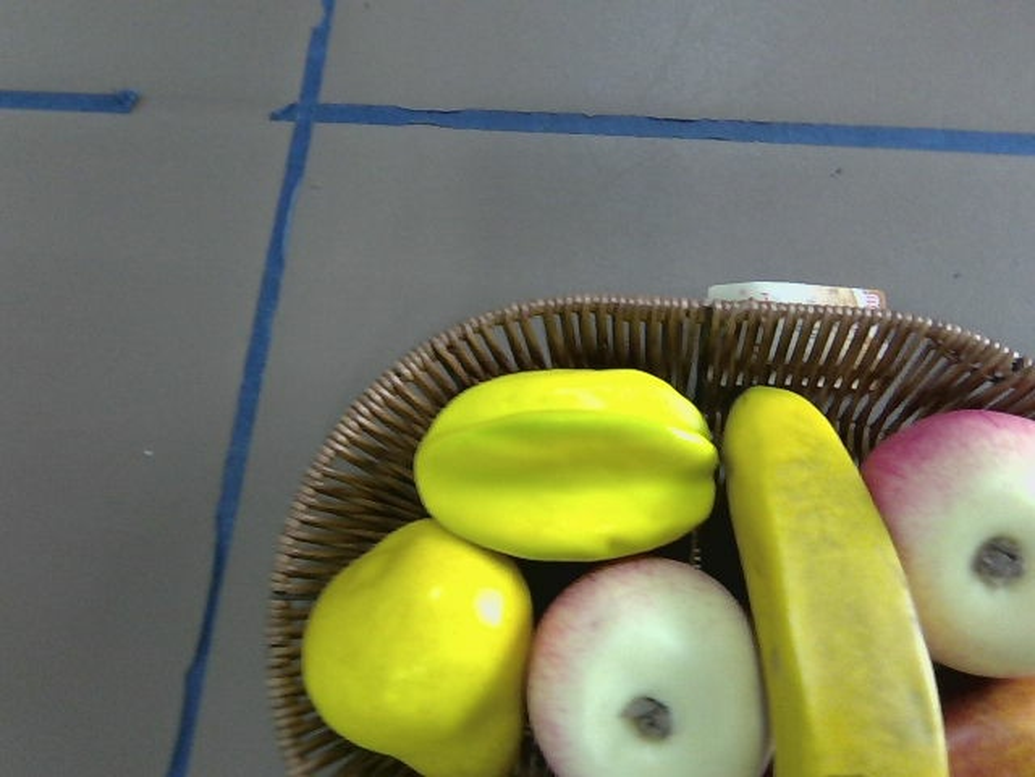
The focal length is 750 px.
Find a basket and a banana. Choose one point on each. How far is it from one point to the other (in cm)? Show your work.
Basket: at (878, 371), depth ≈ 25.6 cm
Banana: at (846, 662), depth ≈ 15.7 cm
Gap across the image ≈ 8.3 cm
Depth gap = 25.6 - 15.7 = 9.9 cm
Straight-line distance = √(gap across the image² + depth gap²) = √(8.3² + 9.9²) = 12.9 cm
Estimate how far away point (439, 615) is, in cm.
19.2
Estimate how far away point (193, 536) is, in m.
0.310
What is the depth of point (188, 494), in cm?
31.3
